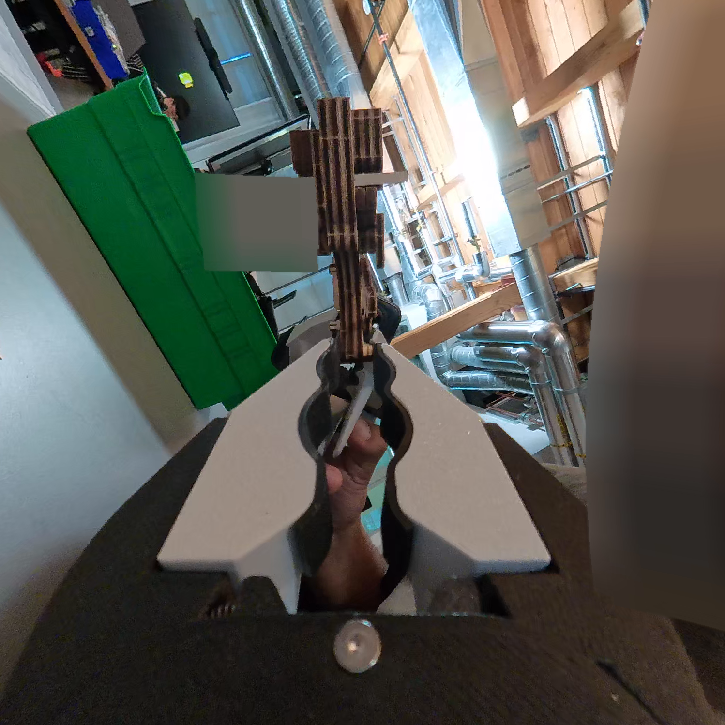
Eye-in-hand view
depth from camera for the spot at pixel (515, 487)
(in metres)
0.076 metres
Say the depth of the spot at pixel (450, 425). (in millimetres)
93 millimetres
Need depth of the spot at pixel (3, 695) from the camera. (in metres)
0.088 metres
